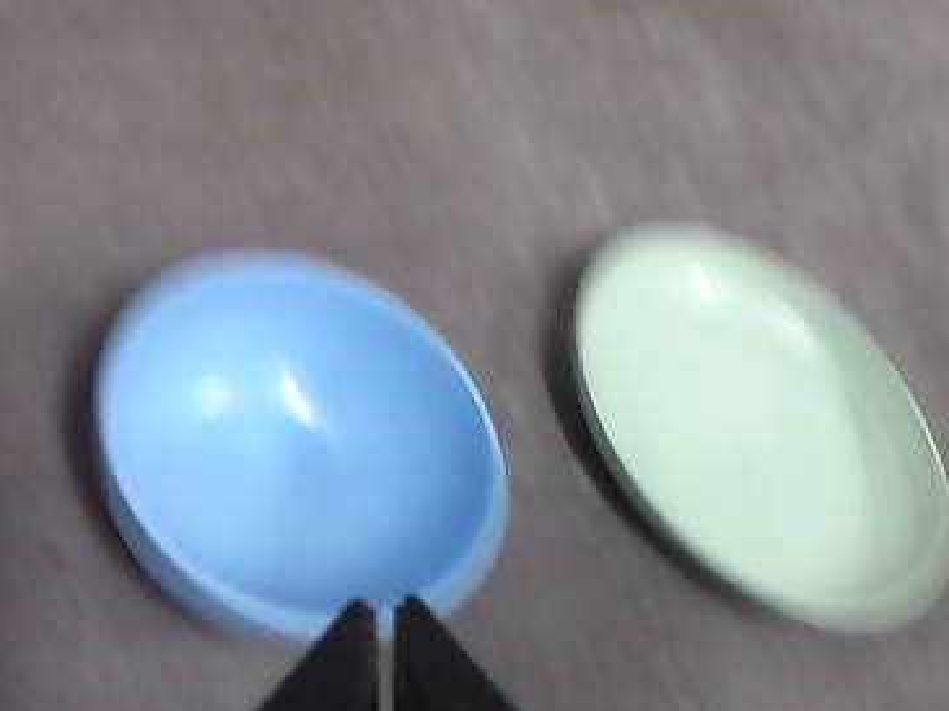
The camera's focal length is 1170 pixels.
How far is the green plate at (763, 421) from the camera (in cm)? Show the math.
True size ≈ 20.7 cm
Opposite edges: (589, 260), (931, 603)
Size in pixels = sqrt((931 - 589)^2 + (603 - 260)^2) = 484 px
Distance from the camera = focal length * true size / size in pixels = 1170 * 20.7 / 484 = 50.0 cm
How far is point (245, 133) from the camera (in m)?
0.512
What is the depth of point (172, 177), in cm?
47.9
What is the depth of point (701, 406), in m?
0.541
